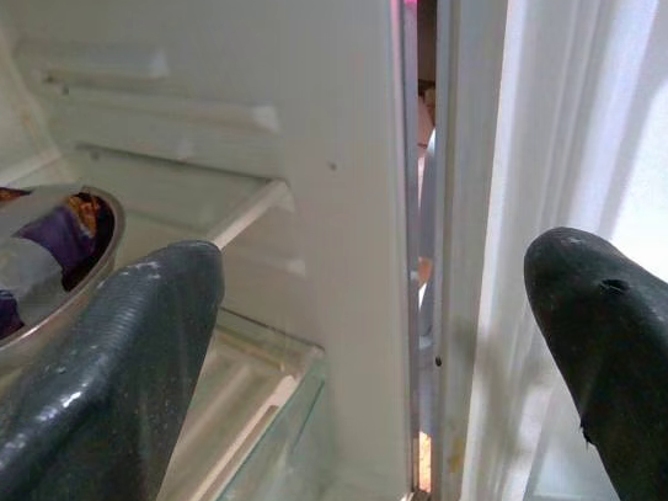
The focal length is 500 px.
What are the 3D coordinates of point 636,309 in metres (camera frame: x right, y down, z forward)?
(0.041, 0.008, 0.068)

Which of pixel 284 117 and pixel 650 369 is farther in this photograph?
pixel 284 117

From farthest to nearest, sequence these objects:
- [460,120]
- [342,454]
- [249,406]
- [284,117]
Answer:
[342,454] → [249,406] → [284,117] → [460,120]

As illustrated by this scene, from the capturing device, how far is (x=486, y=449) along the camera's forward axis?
0.398 m

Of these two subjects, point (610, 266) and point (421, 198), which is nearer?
point (610, 266)

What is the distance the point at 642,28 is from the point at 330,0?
0.145m

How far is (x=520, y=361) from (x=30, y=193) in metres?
0.319

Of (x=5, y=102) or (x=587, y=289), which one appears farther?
(x=5, y=102)

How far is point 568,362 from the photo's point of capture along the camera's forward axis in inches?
3.39

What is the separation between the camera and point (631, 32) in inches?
7.46

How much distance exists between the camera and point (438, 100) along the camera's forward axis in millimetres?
253

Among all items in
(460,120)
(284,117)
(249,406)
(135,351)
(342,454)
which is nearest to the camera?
(135,351)

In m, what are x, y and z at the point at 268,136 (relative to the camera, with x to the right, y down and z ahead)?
(-0.043, -0.076, 0.333)

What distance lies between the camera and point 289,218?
371 millimetres

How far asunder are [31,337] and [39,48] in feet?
0.890

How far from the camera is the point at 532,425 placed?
32.8cm

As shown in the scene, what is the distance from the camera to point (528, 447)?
343 mm

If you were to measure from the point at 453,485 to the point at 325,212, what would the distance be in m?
0.310

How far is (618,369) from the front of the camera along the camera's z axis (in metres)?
0.073

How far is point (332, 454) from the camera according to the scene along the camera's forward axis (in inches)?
21.87

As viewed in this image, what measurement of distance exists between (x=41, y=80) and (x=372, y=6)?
0.314 metres

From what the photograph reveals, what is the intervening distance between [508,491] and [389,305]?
0.542ft

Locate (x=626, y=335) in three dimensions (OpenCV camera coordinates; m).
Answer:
(0.041, 0.012, 0.069)
